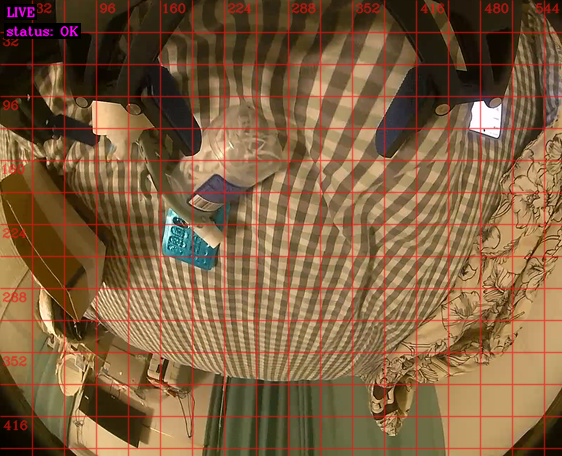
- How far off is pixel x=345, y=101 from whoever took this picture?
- about 107 millimetres
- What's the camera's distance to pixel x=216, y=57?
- about 122 millimetres
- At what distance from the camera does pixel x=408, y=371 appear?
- about 331 millimetres
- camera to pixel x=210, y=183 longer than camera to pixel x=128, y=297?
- no
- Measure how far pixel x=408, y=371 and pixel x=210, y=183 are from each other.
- about 523 millimetres
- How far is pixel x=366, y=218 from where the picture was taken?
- about 193 millimetres
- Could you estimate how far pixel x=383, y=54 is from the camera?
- about 78 millimetres
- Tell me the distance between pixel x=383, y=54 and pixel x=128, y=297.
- about 469 millimetres
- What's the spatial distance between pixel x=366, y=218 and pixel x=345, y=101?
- about 116 millimetres
